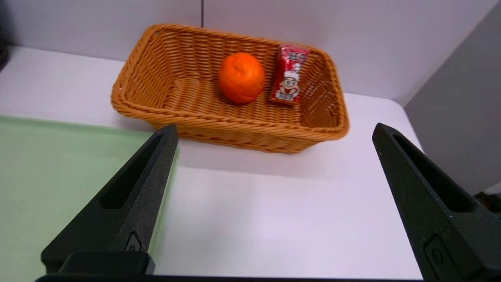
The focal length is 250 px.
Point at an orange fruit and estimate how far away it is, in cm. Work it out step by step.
Pixel: (241, 78)
Opposite edges: (232, 101), (251, 54)
Span in the image = sqrt((251 - 232)^2 + (101 - 54)^2) = 51 px
Actual span ≈ 7.4 cm
Distance = focal length * actual span / span in the image = 250 * 7.4 / 51 = 36.3 cm
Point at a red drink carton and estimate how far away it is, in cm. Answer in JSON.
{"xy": [288, 76], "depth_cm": 38.2}
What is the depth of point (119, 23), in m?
0.400
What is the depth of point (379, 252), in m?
0.316
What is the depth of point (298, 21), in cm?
39.6
